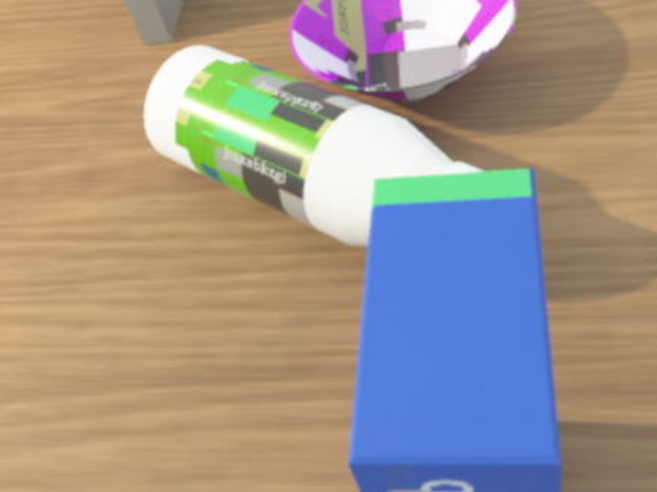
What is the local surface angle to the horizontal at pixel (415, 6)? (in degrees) 47
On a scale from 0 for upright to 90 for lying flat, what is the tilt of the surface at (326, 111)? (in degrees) 83
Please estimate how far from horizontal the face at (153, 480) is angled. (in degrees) 0
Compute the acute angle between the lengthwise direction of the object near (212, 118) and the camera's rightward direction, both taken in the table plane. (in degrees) 38
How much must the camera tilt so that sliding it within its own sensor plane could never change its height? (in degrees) 40
